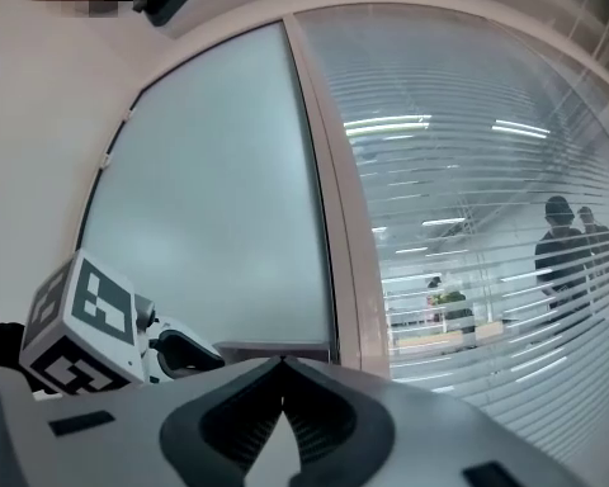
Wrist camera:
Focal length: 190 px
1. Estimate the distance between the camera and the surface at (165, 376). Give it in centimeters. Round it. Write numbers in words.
Thirteen centimetres.
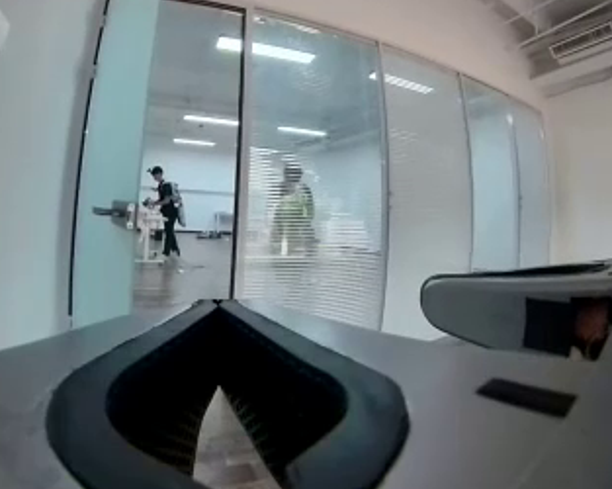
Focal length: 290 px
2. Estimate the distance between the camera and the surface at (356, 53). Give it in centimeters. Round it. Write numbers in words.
One hundred eighty-seven centimetres.
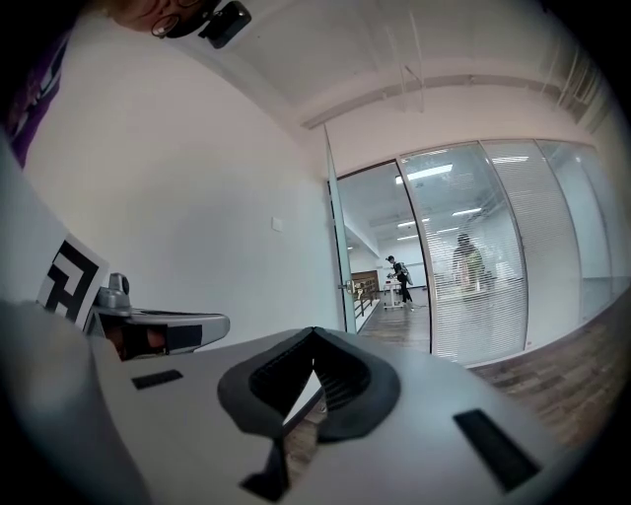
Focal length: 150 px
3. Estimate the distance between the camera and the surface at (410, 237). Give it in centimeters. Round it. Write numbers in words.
Four hundred thirty-six centimetres.
